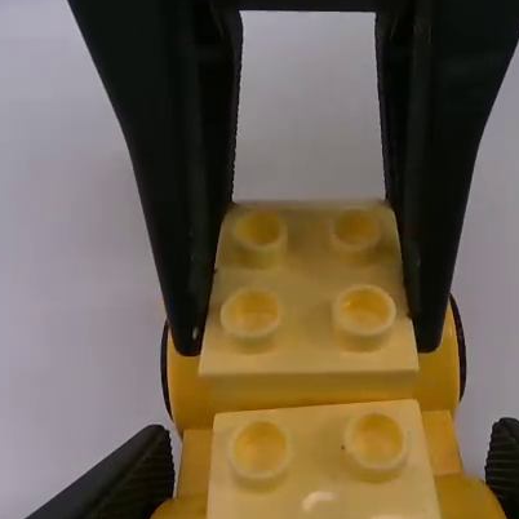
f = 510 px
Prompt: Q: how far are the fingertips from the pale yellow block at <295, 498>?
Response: 1.2in away.

